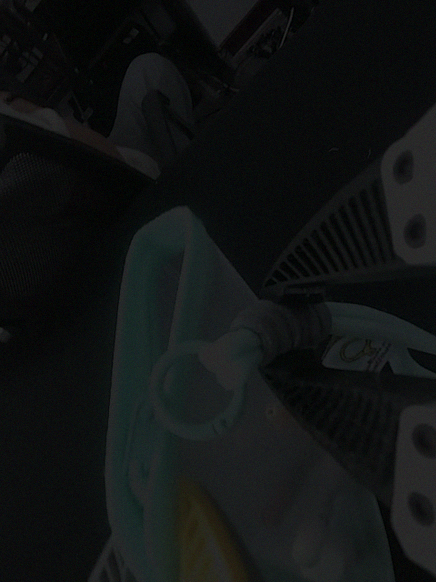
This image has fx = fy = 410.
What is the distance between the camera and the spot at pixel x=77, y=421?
0.443 m
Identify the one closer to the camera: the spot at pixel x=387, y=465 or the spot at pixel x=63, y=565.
the spot at pixel x=387, y=465
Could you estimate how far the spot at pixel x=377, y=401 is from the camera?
0.084 m
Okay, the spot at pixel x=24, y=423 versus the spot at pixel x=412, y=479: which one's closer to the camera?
the spot at pixel x=412, y=479
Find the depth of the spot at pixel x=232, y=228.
0.411 m
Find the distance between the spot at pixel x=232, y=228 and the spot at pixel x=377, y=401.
0.339 m
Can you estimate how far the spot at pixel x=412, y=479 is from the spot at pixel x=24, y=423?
0.508 m
